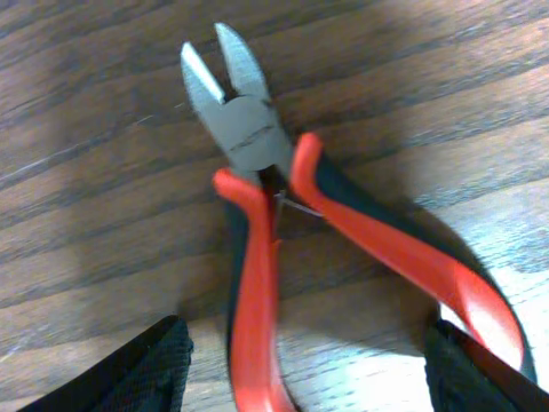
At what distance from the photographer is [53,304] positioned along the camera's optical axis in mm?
104

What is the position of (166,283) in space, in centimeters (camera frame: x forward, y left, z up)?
(9.8, 2.7, -2.0)

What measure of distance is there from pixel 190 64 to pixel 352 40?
0.035 meters

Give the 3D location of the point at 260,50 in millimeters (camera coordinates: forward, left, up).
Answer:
(82, 3, 34)

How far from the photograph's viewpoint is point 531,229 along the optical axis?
8.3cm

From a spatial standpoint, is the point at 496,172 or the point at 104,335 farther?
the point at 104,335

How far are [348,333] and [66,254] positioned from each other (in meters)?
0.075

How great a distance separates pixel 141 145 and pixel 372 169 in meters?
0.054

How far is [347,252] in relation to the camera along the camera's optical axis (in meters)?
0.090

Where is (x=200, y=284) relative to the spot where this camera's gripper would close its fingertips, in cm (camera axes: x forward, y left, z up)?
(0.2, 2.7, 1.4)

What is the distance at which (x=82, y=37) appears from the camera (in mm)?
86

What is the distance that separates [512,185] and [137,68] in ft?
0.295

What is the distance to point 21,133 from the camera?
0.094 metres

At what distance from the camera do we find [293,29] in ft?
0.262

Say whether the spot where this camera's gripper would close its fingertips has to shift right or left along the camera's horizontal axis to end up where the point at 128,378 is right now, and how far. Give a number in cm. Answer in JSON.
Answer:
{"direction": "left", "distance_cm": 3.4}

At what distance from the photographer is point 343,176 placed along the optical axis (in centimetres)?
8.2

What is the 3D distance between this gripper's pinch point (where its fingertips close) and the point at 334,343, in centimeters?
0.8

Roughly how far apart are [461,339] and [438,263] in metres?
0.017

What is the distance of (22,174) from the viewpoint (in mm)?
96

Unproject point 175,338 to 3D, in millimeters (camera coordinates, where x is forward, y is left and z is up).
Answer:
(88, 22, -30)

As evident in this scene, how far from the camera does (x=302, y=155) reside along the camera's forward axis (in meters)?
0.076

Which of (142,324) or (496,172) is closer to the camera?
(496,172)
